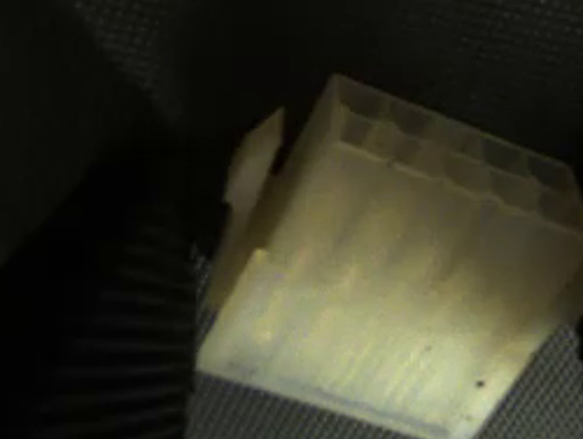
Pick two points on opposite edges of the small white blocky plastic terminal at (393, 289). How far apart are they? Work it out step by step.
Physical size ~ 2.6 cm
Edges: (354, 417), (445, 120)
Size in the image = sqrt((445 - 354)**2 + (417 - 120)**2) = 311 px
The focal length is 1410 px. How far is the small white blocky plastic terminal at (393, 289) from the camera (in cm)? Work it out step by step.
Depth = focal length * physical size / size in the image = 1410 * 2.6 / 311 = 11.8 cm
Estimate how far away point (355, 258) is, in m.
0.111
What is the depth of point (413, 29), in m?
0.120
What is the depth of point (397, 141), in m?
0.111
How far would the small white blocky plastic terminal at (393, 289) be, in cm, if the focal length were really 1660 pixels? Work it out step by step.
Depth = focal length * physical size / size in the image = 1660 * 2.6 / 311 = 13.9 cm
